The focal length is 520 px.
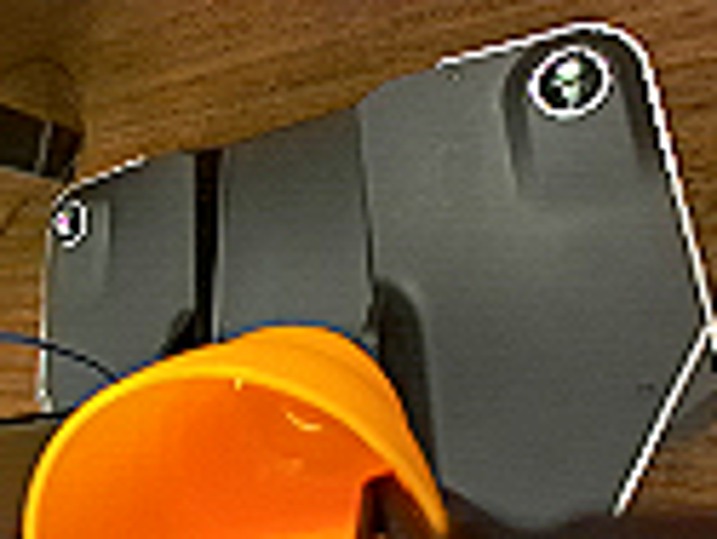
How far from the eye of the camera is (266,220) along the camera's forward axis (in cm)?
55.1

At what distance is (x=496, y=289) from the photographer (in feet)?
1.352

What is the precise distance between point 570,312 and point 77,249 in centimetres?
53.5

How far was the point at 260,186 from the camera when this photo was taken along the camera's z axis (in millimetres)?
566

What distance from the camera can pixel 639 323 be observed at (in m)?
0.373

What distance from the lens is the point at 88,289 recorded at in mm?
580

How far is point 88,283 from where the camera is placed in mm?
581

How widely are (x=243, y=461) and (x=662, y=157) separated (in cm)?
36.9

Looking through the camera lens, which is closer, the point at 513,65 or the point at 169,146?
the point at 513,65

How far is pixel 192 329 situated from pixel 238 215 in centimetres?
13.6

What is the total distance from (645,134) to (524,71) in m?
0.104

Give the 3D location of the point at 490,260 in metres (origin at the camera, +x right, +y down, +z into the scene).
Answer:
(0.104, -0.007, 0.418)

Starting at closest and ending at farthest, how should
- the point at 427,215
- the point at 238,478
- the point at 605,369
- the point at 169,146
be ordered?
the point at 238,478 → the point at 605,369 → the point at 427,215 → the point at 169,146

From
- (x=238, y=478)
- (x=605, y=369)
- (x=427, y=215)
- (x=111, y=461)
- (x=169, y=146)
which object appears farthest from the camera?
(x=169, y=146)

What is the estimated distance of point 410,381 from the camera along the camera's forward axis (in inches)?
16.34

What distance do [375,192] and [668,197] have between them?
220 mm

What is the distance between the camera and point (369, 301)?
47.0cm

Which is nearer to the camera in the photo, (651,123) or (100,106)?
(651,123)

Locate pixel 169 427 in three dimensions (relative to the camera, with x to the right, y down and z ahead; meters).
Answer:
(-0.050, 0.042, 0.135)

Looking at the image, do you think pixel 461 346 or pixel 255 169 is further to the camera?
pixel 255 169

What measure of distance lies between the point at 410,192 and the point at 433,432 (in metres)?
0.199

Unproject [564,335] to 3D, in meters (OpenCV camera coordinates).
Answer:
(0.150, 0.048, 0.390)

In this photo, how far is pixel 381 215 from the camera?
1.494 feet
